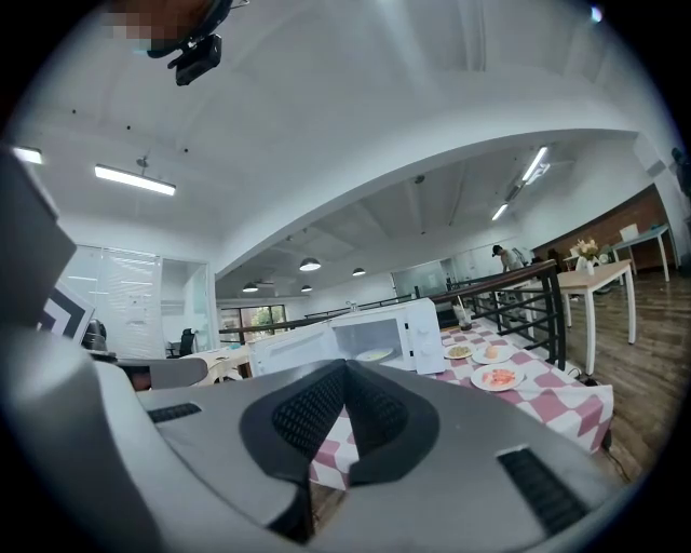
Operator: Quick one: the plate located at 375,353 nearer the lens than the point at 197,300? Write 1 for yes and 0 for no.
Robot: 1
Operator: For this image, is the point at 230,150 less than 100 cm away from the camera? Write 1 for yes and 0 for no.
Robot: 0
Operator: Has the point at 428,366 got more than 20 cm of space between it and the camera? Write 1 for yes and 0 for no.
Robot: 1
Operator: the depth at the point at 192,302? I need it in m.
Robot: ~2.956 m
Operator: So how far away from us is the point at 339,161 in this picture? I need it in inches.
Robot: ~62.0 in
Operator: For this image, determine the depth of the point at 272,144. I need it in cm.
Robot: ~175.7 cm
